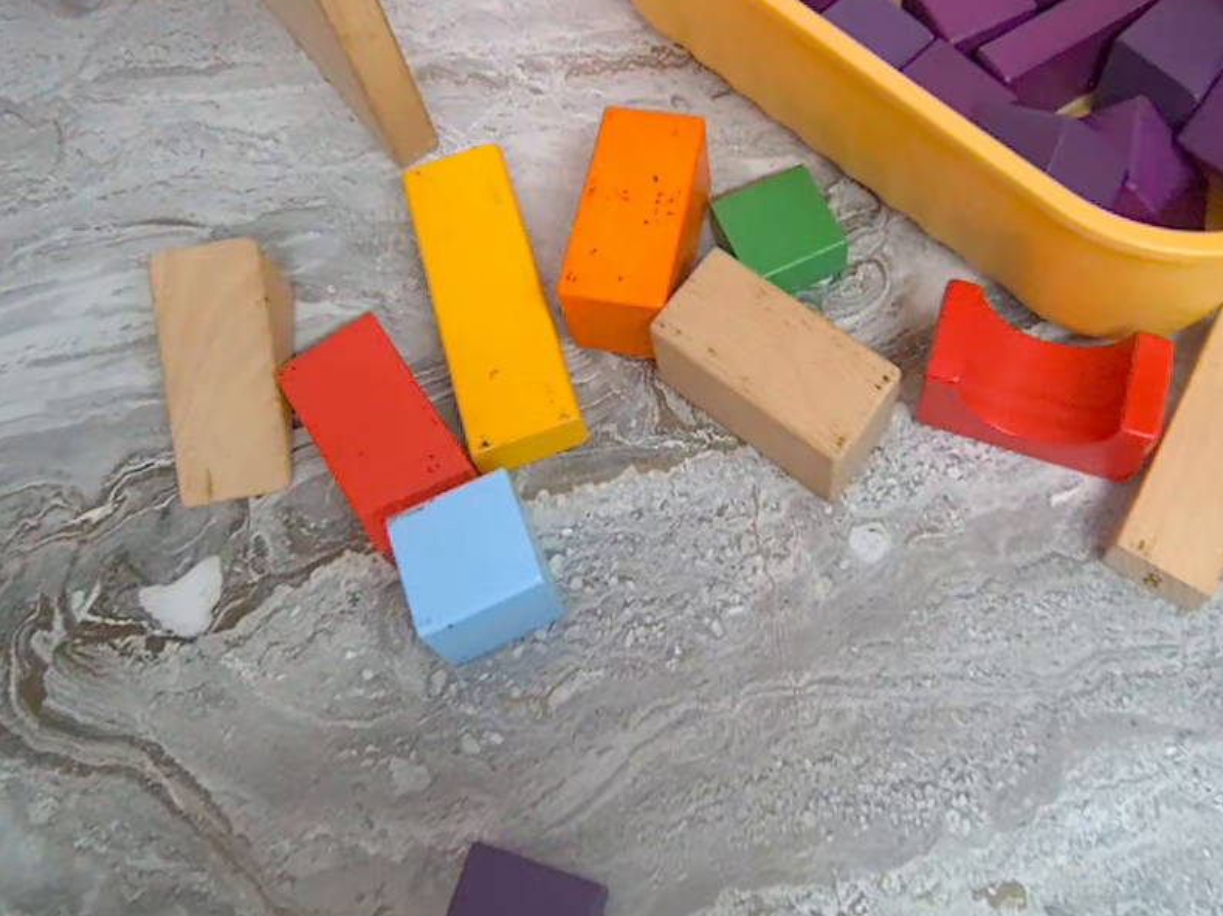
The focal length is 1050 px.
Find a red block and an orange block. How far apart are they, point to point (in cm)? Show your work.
Red block: pixel (358, 400), depth ≈ 27.5 cm
Orange block: pixel (637, 225), depth ≈ 27.9 cm
Gap across the image ≈ 8.5 cm
Depth gap = 27.9 − 27.5 = 0.4 cm
Straight-line distance = √(gap across the image² + depth gap²) = √(8.5² + 0.4²) = 8.5 cm
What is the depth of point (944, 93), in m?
0.291
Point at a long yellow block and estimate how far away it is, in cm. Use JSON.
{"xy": [482, 284], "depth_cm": 28.9}
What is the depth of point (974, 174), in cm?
25.4
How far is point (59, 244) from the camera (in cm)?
31.7
